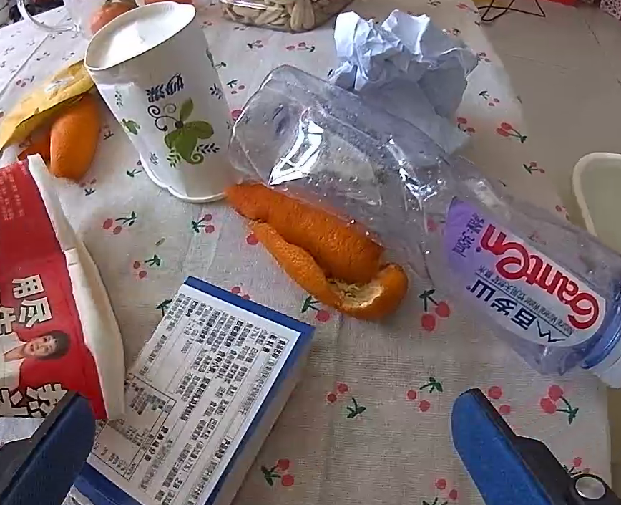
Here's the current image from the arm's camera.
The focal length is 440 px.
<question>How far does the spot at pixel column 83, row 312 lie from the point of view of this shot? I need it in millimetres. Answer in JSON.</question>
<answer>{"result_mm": 145}</answer>
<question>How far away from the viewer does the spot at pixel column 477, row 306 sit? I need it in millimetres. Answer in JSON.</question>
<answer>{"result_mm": 135}</answer>
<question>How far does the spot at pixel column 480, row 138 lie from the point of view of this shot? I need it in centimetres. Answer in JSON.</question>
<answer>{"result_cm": 22.6}</answer>
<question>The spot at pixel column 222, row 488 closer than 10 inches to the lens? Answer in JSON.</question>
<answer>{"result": true}</answer>
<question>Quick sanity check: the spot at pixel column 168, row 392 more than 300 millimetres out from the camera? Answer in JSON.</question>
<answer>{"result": false}</answer>
